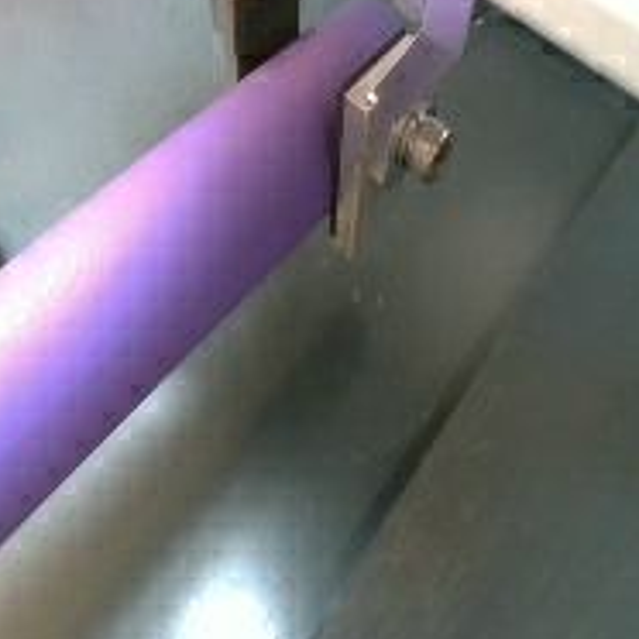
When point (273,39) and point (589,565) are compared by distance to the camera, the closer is point (589,565).
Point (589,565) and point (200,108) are 17.1 centimeters apart.
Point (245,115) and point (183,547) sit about 8.2 centimeters from each other.
